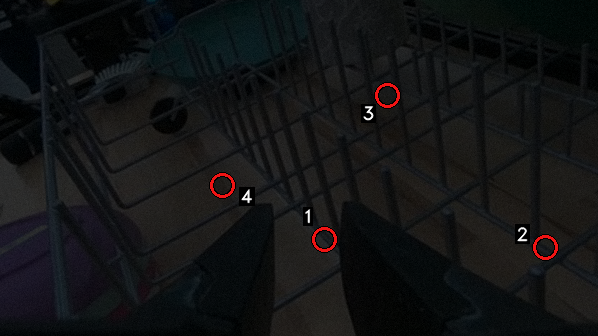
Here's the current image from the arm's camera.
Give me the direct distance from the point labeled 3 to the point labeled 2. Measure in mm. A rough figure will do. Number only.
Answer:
232
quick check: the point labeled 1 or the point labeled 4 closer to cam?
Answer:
point labeled 1
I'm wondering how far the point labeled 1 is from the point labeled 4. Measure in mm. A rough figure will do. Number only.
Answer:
135
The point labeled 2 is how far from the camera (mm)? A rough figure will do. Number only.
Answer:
295
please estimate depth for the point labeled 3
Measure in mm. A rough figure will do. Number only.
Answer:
483
